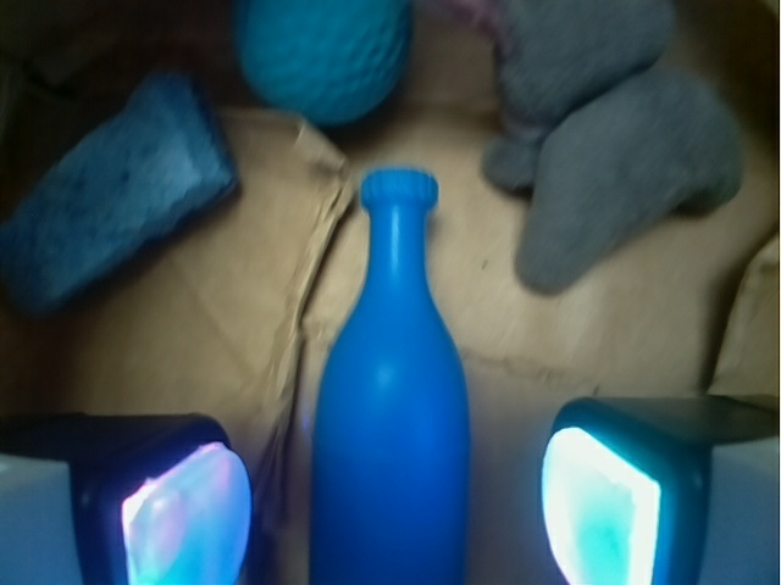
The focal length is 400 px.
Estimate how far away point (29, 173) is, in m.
0.115
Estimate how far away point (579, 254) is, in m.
0.089
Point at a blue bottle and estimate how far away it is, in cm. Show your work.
Location: (392, 423)
Edge pixels: (323, 375), (464, 379)
Apparent size = √((464 - 323)² + (379 - 375)²) = 141 px
Real size ≈ 2.7 cm
Depth = focal length · real size / apparent size = 400 · 2.7 / 141 = 7.7 cm
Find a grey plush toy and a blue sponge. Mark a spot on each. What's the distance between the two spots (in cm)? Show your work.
Grey plush toy: at (619, 143), depth ≈ 7.5 cm
Blue sponge: at (155, 163), depth ≈ 9.3 cm
Difference across the image ≈ 10.0 cm
Depth difference = 9.3 - 7.5 = 1.8 cm
Straight-line distance = √(difference across the image² + depth difference²) = √(10.0² + 1.8²) = 10.2 cm
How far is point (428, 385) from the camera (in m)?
0.073
